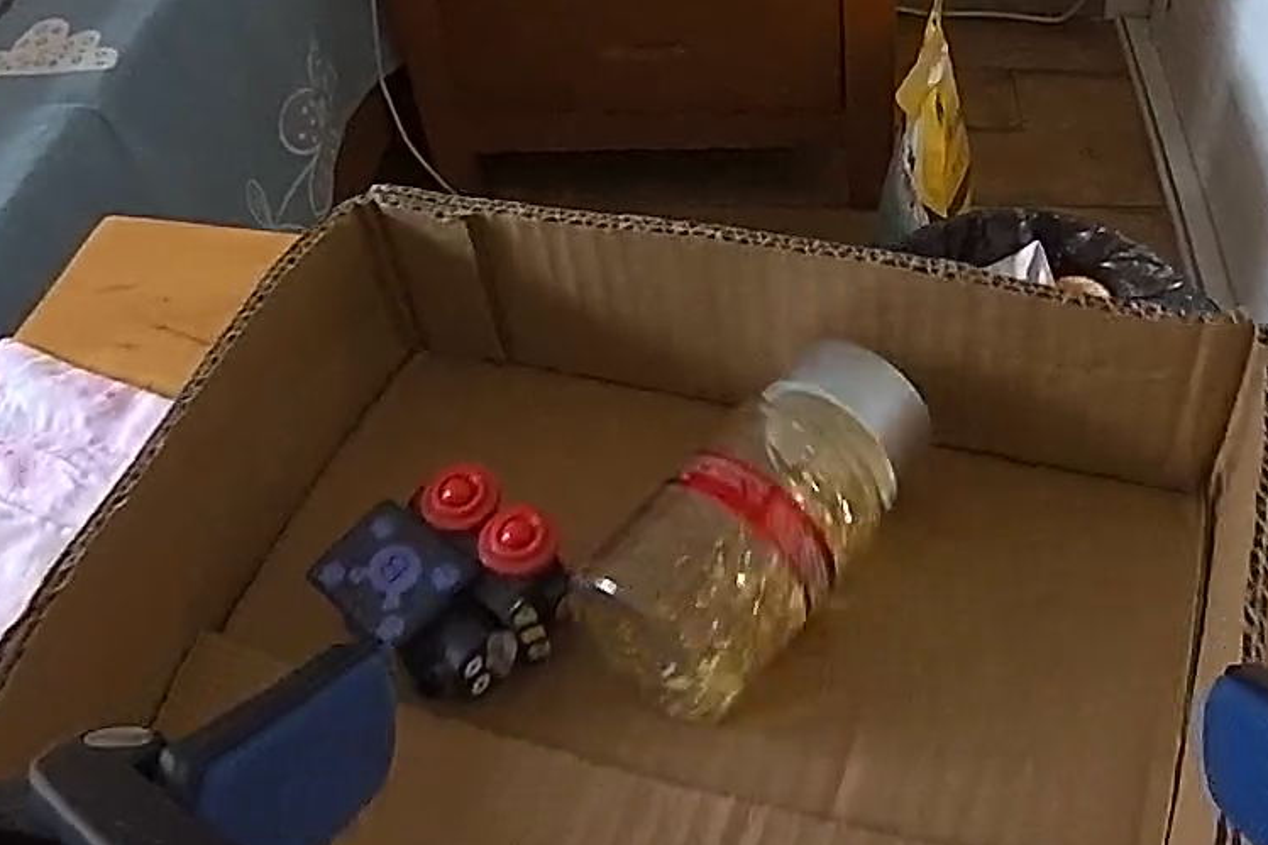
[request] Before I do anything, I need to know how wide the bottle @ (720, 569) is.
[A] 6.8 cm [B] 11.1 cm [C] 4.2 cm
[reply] [C] 4.2 cm
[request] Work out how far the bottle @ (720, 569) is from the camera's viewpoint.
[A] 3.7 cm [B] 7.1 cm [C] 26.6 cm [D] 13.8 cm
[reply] [C] 26.6 cm
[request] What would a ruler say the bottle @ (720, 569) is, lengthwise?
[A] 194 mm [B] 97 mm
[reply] [B] 97 mm
